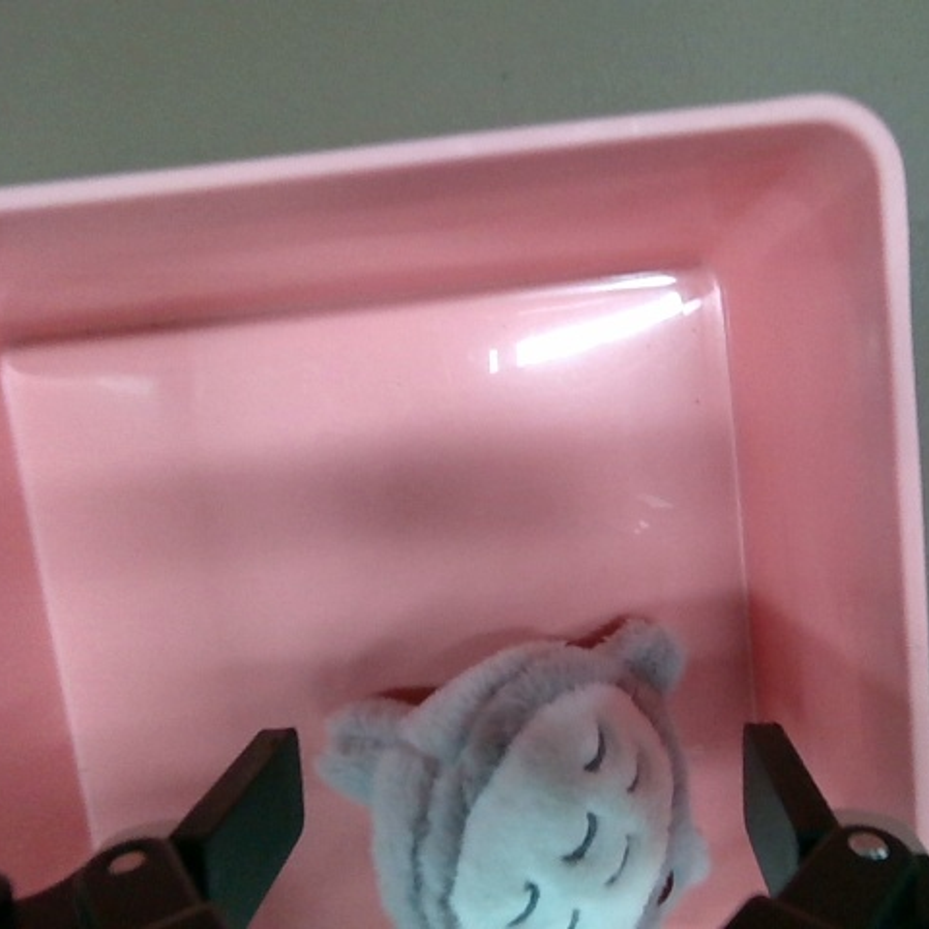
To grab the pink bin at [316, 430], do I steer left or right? left
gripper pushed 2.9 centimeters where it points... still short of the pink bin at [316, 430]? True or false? true
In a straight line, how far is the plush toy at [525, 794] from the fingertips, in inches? 0.6 inches
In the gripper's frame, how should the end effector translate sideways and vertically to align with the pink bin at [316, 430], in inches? left by 2.6 inches, up by 2.5 inches
